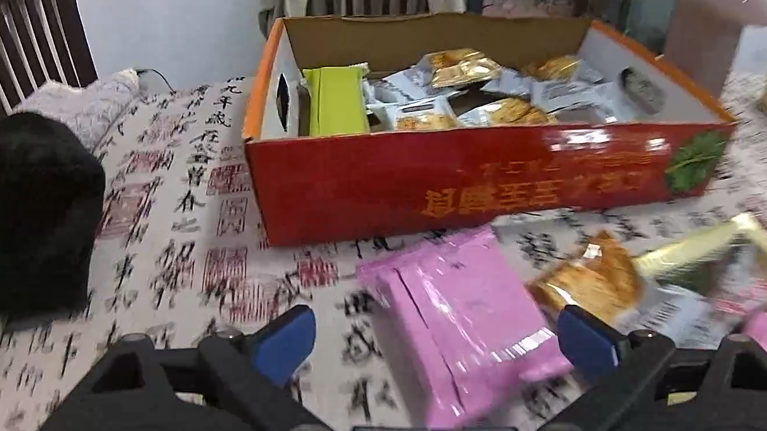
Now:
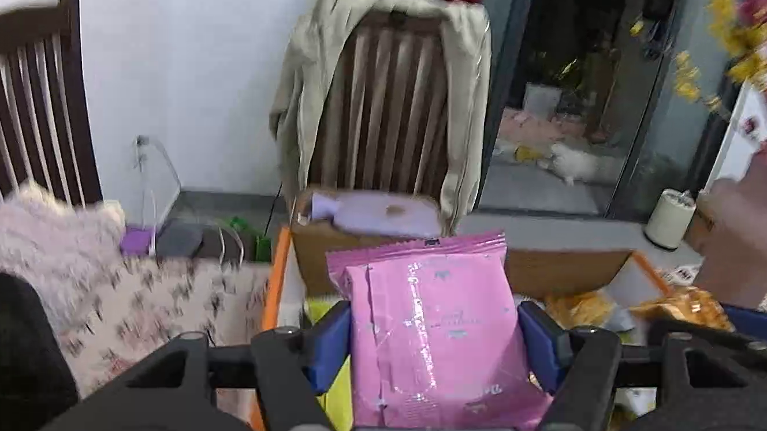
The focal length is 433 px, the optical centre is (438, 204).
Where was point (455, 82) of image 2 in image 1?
out of view
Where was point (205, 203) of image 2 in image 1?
hidden
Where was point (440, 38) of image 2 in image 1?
out of view
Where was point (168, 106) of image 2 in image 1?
[160, 39]
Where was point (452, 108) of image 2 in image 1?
out of view
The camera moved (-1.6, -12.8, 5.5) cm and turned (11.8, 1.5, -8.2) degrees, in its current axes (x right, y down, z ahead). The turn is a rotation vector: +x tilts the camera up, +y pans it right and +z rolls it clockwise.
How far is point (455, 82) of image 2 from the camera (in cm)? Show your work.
In image 1: out of view, so can't triangulate
Depth ≈ 102.4 cm
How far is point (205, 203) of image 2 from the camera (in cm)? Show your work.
In image 1: hidden, so can't triangulate
Depth ≈ 148.2 cm
